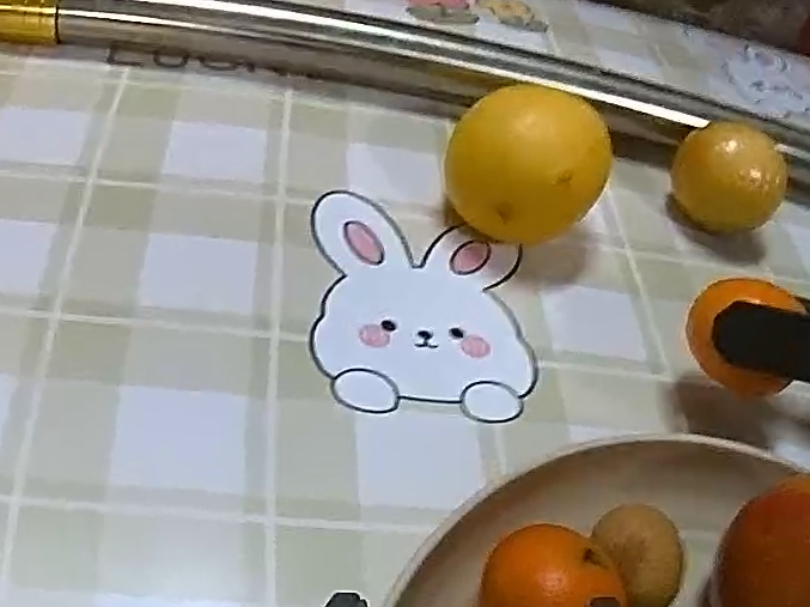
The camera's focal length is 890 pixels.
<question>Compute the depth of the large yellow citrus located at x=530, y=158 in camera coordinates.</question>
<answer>27 cm.</answer>
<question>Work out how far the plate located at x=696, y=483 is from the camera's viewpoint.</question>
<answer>24 cm.</answer>
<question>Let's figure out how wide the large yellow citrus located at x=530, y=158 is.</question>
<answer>5 cm.</answer>
